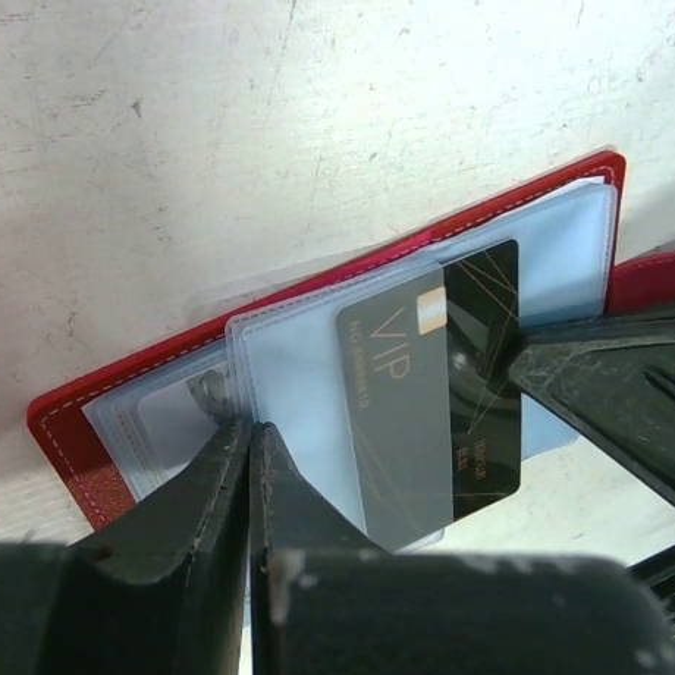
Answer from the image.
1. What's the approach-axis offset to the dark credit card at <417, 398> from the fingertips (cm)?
1.9 cm
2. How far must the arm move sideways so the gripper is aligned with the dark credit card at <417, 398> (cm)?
Right by 4.4 cm
